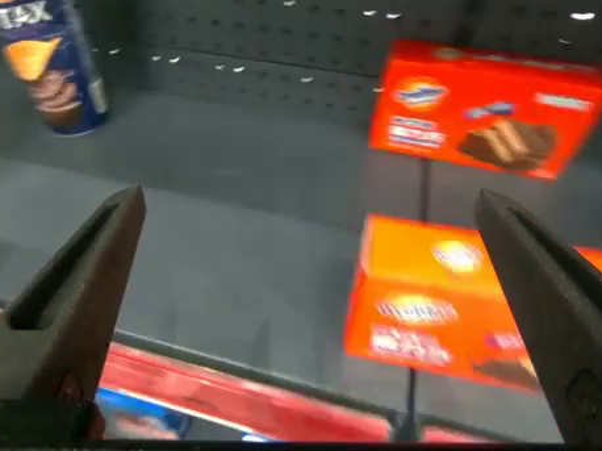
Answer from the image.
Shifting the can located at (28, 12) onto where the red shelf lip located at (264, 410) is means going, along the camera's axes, 0.199 meters right, 0.299 meters down and 0.067 meters back.
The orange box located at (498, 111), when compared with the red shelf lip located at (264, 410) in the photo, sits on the right.
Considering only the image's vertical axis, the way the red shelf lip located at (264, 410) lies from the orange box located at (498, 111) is down.
